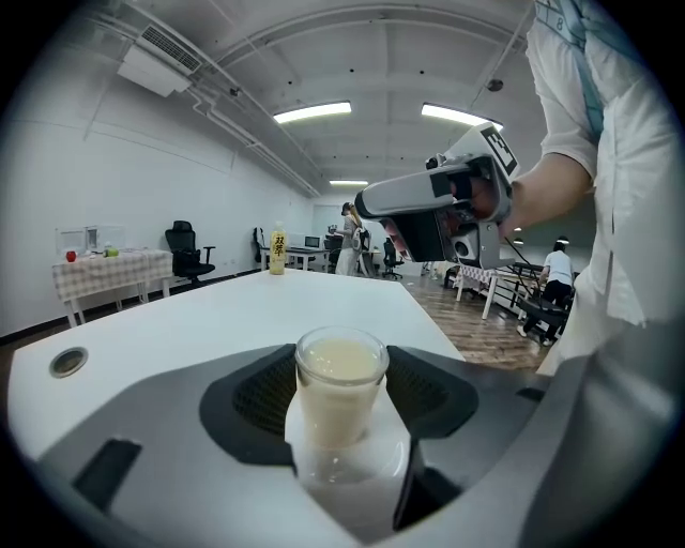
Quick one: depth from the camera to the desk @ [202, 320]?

0.24 m

